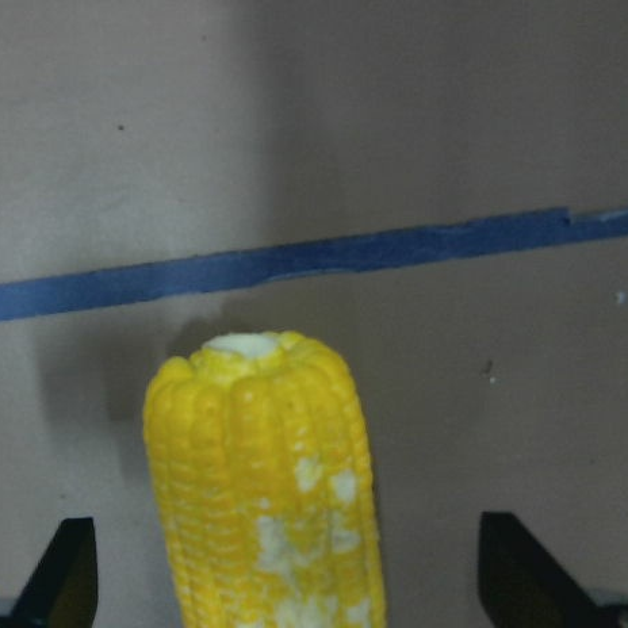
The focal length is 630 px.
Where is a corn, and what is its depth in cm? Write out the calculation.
Location: (255, 428)
Opposite edges: (156, 496), (371, 474)
Span in pixels = √((371 - 156)² + (496 - 474)²) = 216 px
True span ≈ 4.8 cm
Distance = focal length × true span / span in pixels = 630 × 4.8 / 216 = 14.0 cm
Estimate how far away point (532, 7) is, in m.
0.150
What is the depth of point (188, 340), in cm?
16.8
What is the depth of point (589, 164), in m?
0.160
